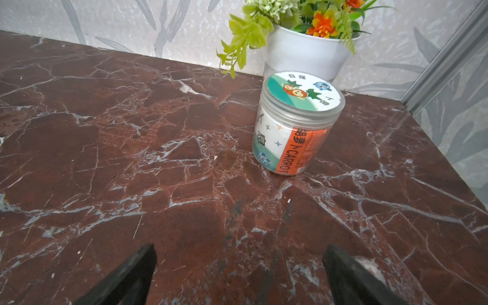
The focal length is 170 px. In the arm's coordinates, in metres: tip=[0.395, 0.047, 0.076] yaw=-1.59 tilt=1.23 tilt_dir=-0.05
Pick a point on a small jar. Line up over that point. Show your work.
Small jar: pixel (302, 104)
Where the gripper would land: (228, 278)
Offset right in the picture ~ 0.061 m
Offset up in the picture ~ 0.112 m
Picture right, in the arm's axes = (cos(yaw), sin(yaw)) = (cos(-1.59), sin(-1.59)) = (-0.019, -1.000)
Picture up, in the arm's axes = (-sin(yaw), cos(yaw)) = (1.000, -0.019)
Move = offset right * picture right + offset up * picture up = 0.061 * (-0.019, -1.000) + 0.112 * (1.000, -0.019) = (0.111, -0.063) m
Target = tip + move = (0.395, 0.047) + (0.111, -0.063) = (0.506, -0.016) m
Distance to move = sqrt(0.111**2 + (-0.063)**2) = 0.128 m
Lined up to begin with (within 0.02 m)? 0.128 >= 0.02, so no
